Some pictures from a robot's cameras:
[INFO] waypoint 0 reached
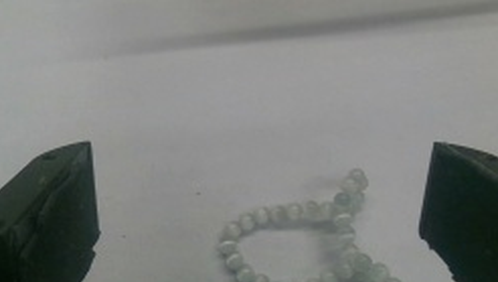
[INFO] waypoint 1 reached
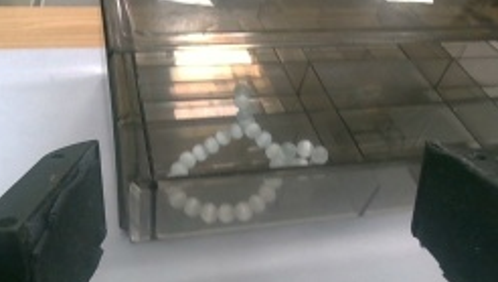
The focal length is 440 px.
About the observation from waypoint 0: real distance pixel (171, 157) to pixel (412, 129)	4.0 in
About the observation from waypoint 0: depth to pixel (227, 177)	6.6 in
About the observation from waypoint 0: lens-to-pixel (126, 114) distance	7.2 in
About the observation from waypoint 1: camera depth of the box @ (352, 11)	7.8 in
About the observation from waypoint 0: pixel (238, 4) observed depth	9.4 in
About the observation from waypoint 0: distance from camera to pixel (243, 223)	6.0 in
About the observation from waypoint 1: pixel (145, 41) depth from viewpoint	6.0 in
